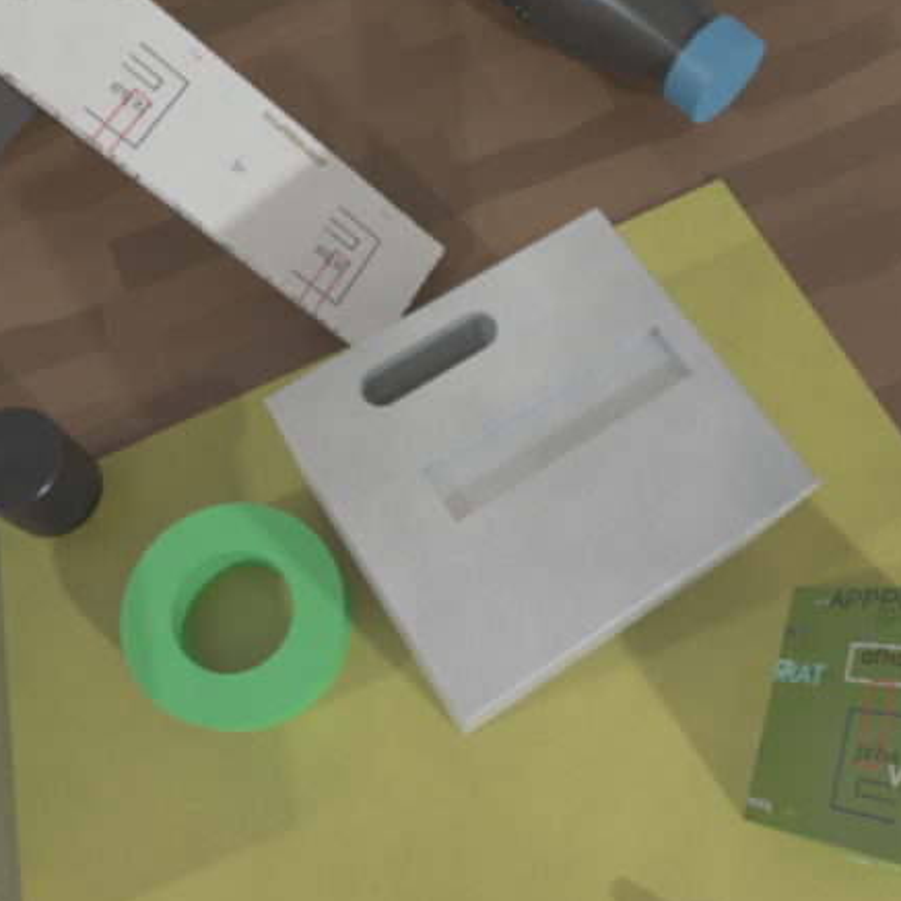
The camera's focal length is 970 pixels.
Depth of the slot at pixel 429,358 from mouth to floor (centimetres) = 2.0
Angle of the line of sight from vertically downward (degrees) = 19
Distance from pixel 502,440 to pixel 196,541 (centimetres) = 9.2
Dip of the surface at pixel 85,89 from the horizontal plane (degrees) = 31
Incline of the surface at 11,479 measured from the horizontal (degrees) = 0
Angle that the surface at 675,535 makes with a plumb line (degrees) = 90
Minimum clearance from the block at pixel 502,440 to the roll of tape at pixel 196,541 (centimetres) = 0.5
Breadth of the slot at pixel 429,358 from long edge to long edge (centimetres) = 1.0
